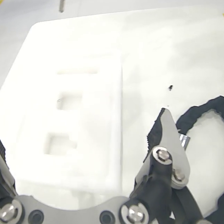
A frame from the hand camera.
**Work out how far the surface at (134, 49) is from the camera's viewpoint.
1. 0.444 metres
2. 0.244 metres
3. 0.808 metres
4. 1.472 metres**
1

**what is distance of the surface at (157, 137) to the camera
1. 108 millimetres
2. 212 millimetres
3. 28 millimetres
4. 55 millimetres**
1

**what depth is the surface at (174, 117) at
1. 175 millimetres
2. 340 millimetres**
2

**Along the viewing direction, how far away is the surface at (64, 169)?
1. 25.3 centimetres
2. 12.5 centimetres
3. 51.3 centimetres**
1

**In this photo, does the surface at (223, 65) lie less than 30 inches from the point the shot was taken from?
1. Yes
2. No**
1

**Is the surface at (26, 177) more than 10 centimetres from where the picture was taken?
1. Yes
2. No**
1

